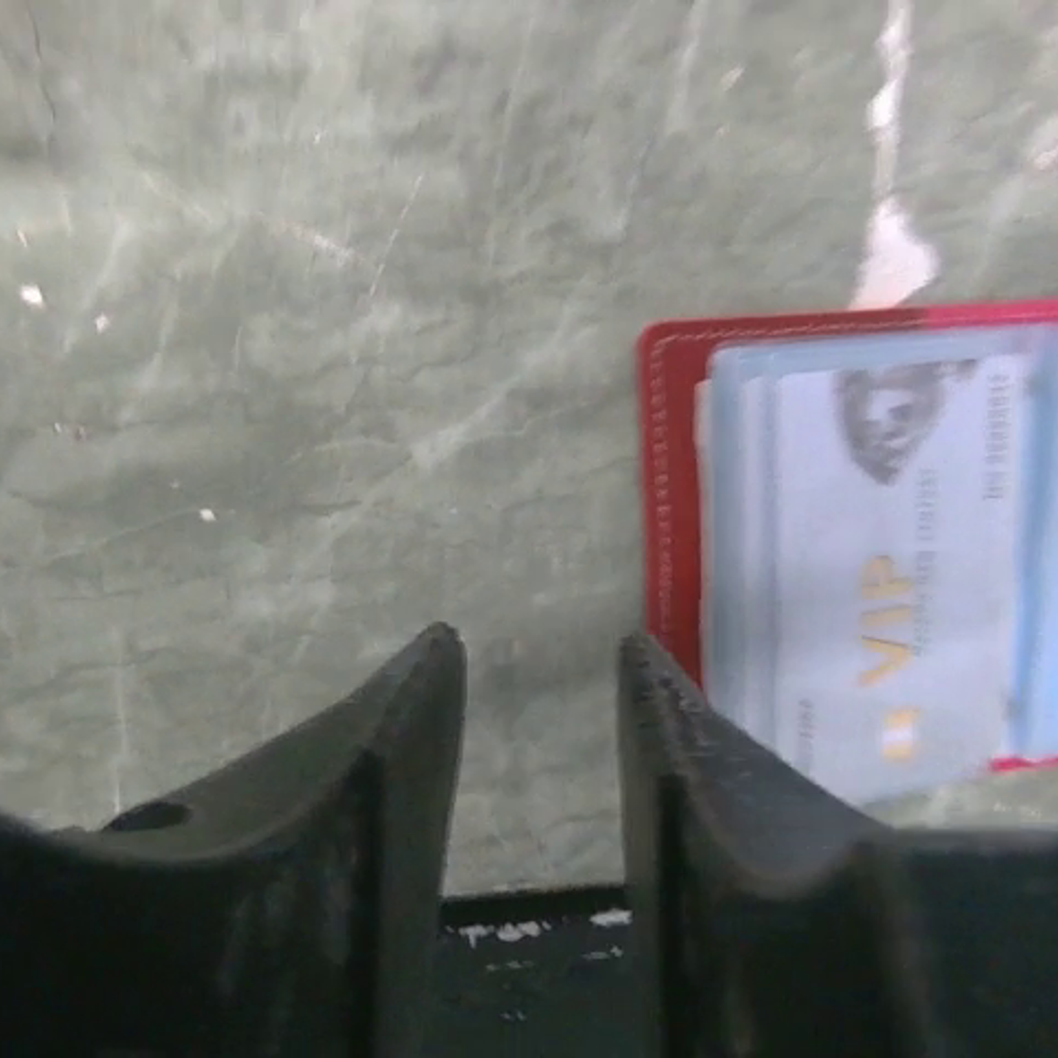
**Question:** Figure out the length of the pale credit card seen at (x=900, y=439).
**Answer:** 88 mm.

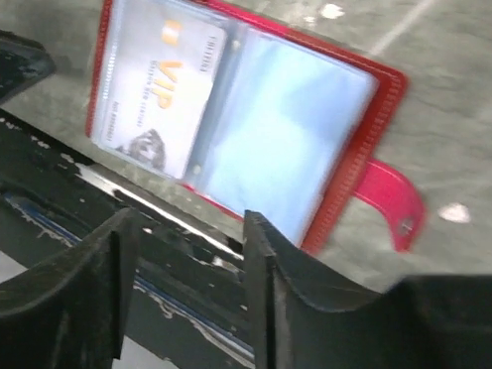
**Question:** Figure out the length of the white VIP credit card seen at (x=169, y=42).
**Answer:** 91 mm.

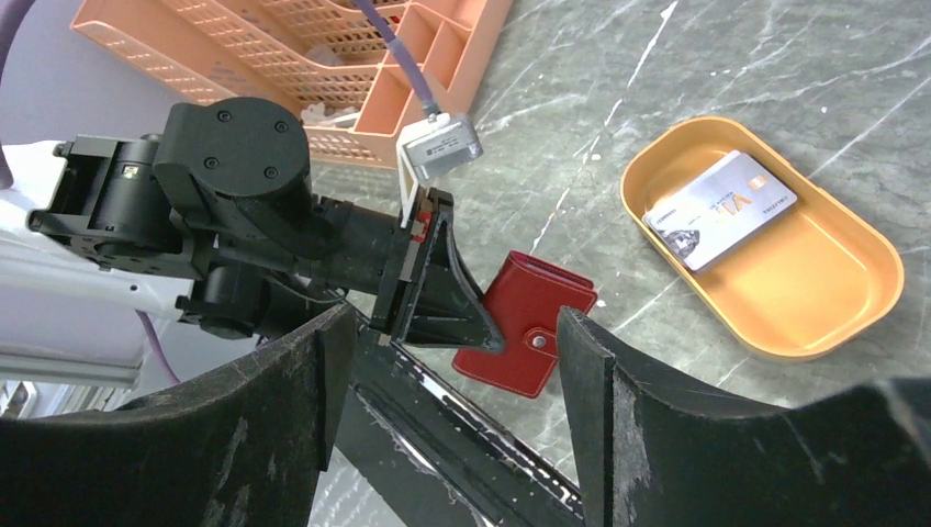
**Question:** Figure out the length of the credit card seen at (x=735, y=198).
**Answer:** 87 mm.

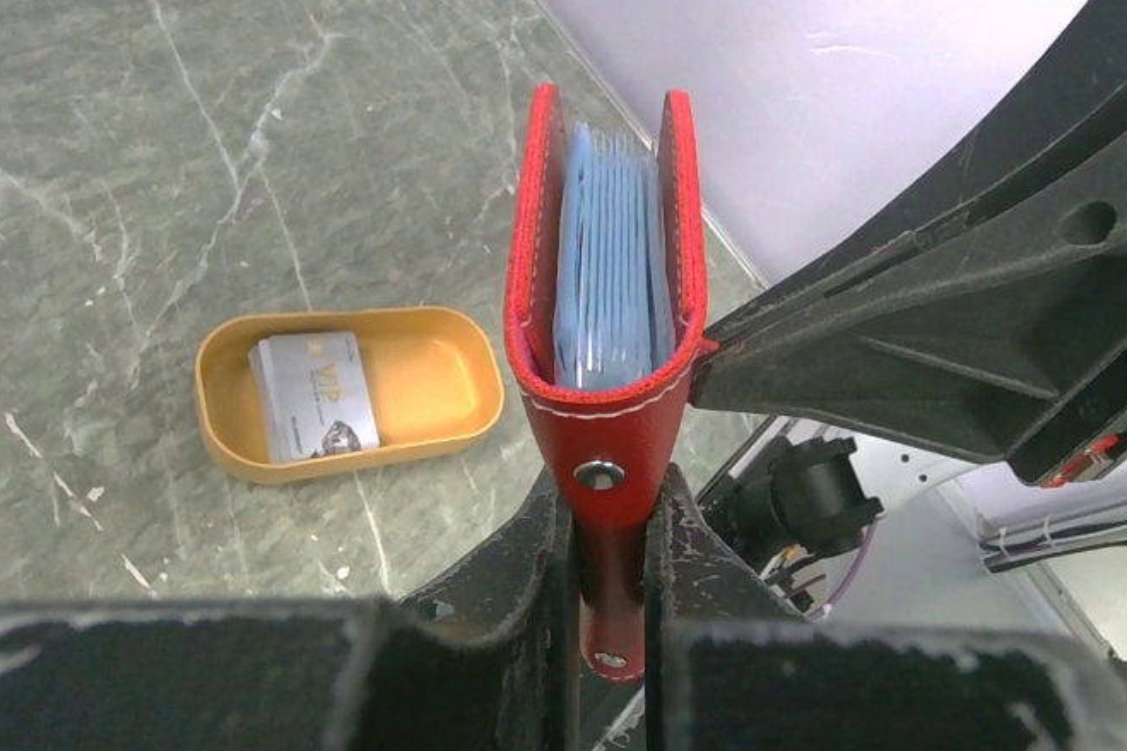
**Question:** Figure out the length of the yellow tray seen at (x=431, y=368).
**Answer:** 193 mm.

